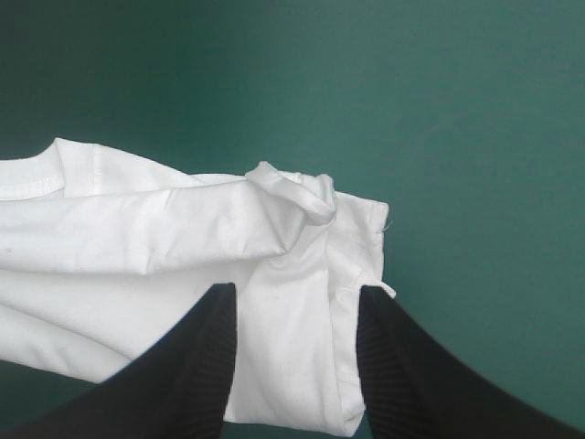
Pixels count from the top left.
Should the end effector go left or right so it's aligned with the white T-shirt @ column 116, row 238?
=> left
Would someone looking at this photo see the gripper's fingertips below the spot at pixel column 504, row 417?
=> no
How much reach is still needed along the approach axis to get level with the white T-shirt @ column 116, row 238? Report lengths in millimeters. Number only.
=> 114
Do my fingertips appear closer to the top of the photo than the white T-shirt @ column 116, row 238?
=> no
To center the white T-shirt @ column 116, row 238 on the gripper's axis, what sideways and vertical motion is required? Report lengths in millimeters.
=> 94 to the left and 31 down
